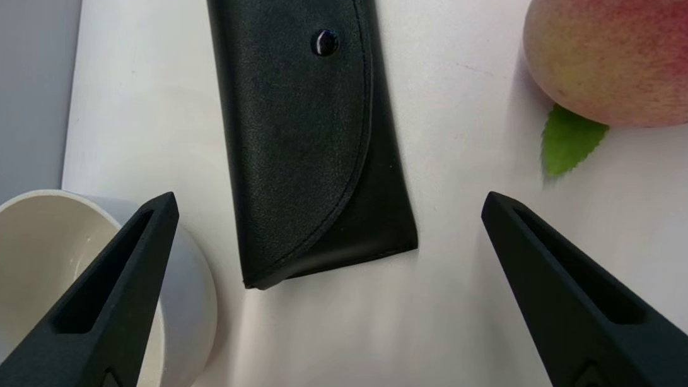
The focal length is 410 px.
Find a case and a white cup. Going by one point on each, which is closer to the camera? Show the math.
Case: pixel (305, 134), depth ≈ 15.2 cm
White cup: pixel (22, 274), depth ≈ 21.7 cm
Depths: 15.2 < 21.7
Answer: case
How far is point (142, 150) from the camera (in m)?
0.223
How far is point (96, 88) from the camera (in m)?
0.233
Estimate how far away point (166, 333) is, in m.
0.152
